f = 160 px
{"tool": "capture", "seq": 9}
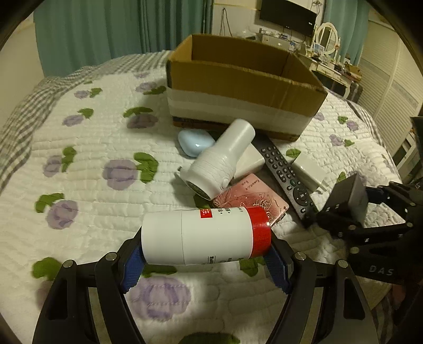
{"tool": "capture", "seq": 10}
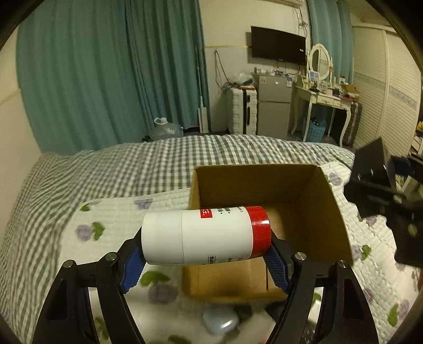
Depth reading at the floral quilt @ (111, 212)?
Depth: 31.7 cm.
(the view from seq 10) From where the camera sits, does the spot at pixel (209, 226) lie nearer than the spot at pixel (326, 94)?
Yes.
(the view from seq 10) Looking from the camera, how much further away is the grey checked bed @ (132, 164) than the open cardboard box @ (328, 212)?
The grey checked bed @ (132, 164) is farther by 23.6 cm.
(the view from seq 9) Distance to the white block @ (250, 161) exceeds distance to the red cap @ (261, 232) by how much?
It's 10.8 cm deeper.
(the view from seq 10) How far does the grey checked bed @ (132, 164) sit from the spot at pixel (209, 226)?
I'd say 41.6 cm.
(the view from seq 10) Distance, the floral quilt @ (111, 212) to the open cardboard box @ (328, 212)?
Estimated: 42.4 cm.
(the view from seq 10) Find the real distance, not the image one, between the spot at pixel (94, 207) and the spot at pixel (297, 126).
About 237.4 cm apart.
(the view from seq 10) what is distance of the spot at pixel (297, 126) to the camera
192.1 cm from the camera.
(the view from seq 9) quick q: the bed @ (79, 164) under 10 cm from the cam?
No.
